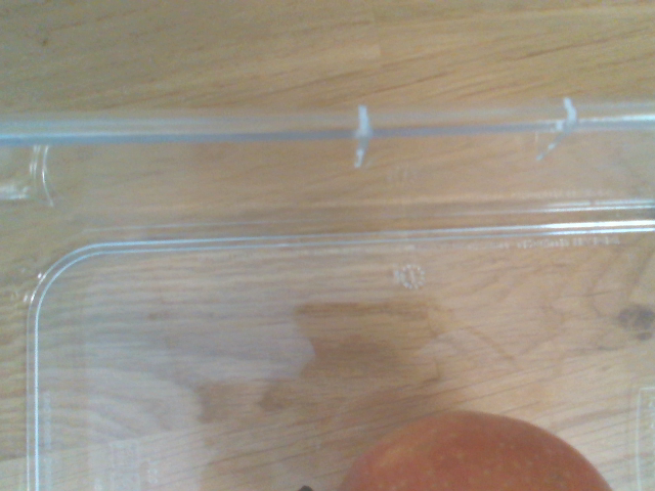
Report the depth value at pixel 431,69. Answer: approx. 21.7 cm
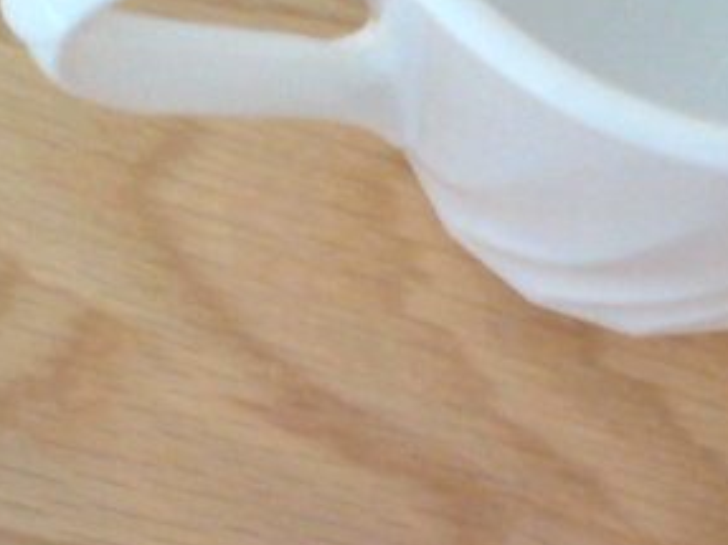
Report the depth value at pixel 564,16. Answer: approx. 18.0 cm
